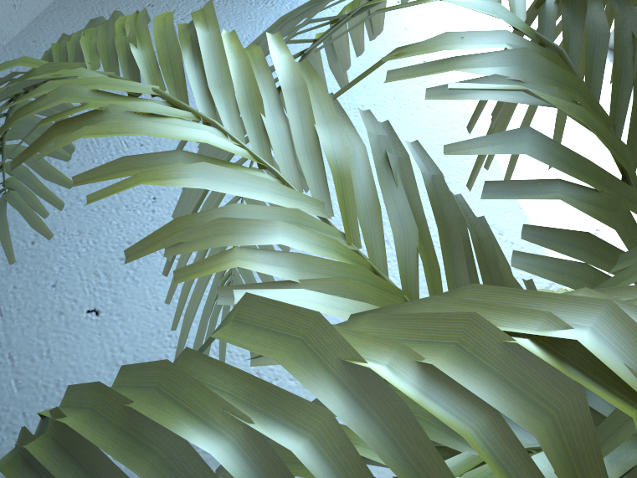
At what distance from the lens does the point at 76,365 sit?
903 mm

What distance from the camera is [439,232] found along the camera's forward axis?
0.35 m

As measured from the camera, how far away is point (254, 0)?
158cm

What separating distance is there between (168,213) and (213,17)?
75 centimetres

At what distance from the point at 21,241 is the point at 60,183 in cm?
42

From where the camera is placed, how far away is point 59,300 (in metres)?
0.96

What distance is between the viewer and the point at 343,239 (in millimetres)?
345

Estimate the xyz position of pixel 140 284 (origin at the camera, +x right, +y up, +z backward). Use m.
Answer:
(-0.24, -0.06, -1.01)

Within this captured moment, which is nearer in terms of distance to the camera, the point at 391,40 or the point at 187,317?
the point at 187,317

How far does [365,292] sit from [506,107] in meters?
0.18

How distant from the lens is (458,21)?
1672 millimetres

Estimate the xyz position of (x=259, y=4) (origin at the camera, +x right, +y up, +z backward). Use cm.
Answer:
(-12, 49, -157)

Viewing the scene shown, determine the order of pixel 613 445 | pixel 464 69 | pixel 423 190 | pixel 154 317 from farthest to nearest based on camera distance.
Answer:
pixel 423 190 → pixel 154 317 → pixel 464 69 → pixel 613 445

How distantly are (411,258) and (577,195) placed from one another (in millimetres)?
79

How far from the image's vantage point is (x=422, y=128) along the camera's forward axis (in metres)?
1.37

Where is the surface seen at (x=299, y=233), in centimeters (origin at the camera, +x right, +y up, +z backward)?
(-1, 0, -33)

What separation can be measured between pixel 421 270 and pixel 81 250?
488 mm

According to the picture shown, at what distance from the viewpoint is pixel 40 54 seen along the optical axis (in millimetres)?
1322

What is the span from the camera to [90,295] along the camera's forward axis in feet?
3.21

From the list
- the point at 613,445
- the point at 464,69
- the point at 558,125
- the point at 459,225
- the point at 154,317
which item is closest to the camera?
the point at 613,445

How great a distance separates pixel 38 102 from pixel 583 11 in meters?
0.27

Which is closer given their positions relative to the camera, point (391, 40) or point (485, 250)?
point (485, 250)

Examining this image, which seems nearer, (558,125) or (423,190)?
(558,125)
